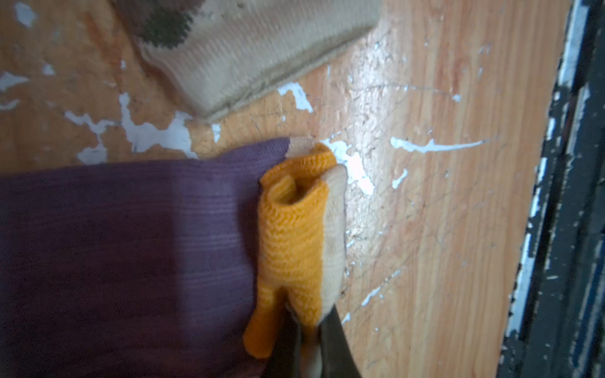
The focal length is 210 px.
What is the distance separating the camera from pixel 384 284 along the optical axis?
11.0cm

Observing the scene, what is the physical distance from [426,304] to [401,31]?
13.0cm

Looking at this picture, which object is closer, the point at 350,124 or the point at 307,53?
the point at 307,53

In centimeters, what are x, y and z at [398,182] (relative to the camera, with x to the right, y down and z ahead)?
(4.4, 0.0, 10.3)

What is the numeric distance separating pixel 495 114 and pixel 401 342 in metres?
0.124

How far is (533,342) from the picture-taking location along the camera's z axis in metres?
0.140

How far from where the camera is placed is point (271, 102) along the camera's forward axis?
0.087 meters

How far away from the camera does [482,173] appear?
110 millimetres

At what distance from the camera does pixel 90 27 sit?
7.4 cm

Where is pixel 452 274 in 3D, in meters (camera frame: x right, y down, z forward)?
(0.080, 0.047, 0.117)

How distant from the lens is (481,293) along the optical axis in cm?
12.2

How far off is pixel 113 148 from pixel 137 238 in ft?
0.109

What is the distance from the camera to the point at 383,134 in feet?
0.320

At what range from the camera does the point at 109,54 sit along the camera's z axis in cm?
7.6

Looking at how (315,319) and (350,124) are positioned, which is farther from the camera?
(350,124)

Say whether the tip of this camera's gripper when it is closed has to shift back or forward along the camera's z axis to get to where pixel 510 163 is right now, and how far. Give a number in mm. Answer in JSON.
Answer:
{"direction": "forward", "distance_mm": 18}

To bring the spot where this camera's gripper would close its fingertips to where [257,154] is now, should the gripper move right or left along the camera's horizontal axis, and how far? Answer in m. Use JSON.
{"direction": "left", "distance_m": 0.019}

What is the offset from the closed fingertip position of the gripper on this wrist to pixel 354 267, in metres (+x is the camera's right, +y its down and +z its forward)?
(0.024, -0.011, 0.012)

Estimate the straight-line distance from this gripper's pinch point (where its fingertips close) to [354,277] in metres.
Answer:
0.028

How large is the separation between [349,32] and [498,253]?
0.136 meters

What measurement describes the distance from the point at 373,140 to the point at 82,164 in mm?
117

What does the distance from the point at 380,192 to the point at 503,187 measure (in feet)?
0.233

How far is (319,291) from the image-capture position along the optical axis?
0.072m

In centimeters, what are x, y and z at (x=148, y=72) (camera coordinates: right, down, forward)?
(-5.9, -3.8, 7.9)

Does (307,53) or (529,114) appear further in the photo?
(529,114)
